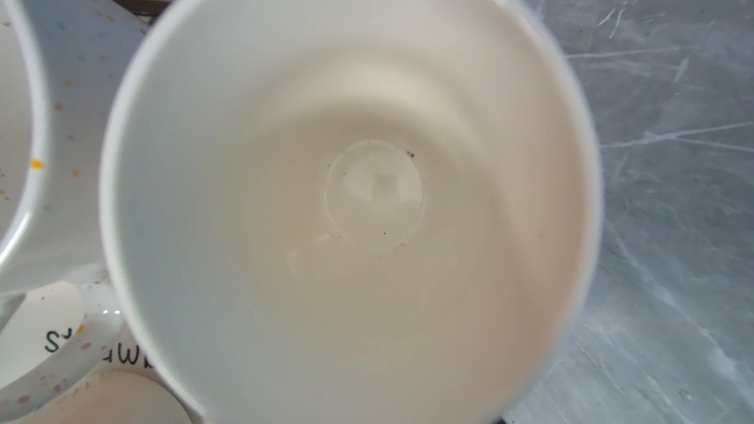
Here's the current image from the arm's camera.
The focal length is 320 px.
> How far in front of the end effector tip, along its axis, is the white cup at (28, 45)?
0.3in.
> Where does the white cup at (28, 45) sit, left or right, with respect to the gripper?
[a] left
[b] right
a
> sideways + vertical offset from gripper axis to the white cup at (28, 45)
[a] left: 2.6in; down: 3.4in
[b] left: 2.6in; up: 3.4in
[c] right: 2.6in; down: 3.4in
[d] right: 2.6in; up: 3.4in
b
